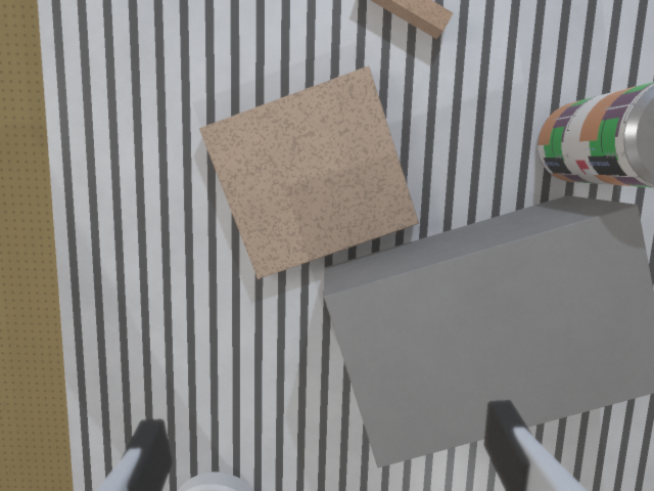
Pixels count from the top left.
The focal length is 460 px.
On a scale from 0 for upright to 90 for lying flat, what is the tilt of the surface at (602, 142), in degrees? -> 0
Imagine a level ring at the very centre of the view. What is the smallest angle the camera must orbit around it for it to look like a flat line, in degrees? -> 80
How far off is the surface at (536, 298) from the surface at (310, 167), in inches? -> 8
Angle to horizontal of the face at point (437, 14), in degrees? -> 0
